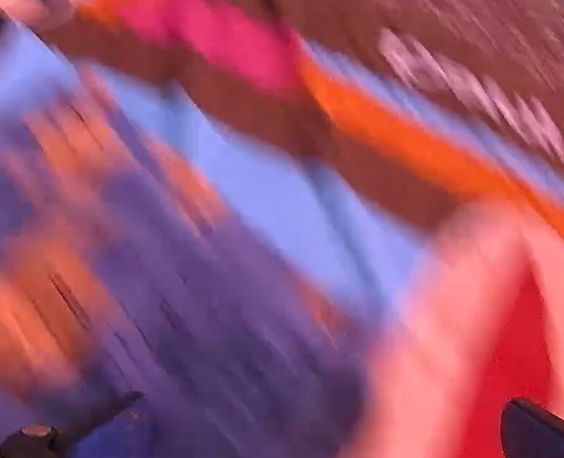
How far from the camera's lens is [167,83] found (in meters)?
0.33

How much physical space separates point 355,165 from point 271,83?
0.288 feet

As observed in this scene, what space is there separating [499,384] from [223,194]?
0.16 meters

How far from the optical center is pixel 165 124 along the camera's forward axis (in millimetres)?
293

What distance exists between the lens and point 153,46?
0.36 meters

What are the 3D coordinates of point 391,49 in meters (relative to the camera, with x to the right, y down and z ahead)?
(0.096, -0.164, 0.461)

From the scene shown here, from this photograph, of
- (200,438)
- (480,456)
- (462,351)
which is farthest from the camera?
(462,351)

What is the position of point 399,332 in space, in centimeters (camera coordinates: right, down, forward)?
(5.3, 4.7, 24.0)

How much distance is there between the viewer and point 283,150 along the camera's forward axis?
0.31 metres

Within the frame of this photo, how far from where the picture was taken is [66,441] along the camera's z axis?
91 millimetres

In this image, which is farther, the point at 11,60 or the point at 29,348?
the point at 11,60

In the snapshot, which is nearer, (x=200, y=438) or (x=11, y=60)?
(x=200, y=438)

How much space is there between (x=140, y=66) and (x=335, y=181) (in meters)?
0.15

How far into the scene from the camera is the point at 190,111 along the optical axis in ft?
1.01

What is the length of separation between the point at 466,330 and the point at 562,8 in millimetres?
883

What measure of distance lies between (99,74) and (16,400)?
0.23m

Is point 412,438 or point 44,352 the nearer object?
point 44,352

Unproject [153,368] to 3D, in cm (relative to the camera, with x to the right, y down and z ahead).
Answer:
(-4.4, 4.7, 17.6)

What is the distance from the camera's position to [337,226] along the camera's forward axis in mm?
277

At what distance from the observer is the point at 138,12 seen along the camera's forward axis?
38.7 centimetres

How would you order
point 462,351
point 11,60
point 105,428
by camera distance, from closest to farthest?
point 105,428 → point 462,351 → point 11,60

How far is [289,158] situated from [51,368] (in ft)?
0.60

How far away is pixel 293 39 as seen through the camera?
407 mm
